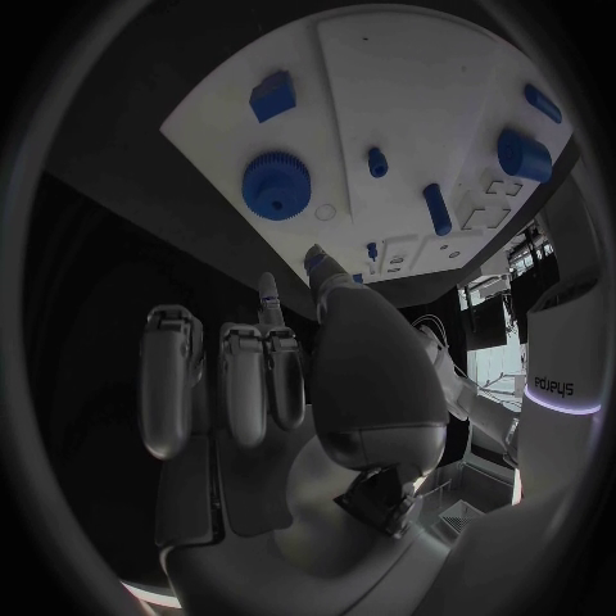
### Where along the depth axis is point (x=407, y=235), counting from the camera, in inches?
8.4 in.

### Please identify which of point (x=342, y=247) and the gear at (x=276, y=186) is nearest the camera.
The gear at (x=276, y=186).

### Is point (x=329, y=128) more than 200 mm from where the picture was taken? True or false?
False.

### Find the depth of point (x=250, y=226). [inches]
7.6 in.

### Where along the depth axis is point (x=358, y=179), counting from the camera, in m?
0.121 m.

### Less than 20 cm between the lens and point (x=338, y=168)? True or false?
True.

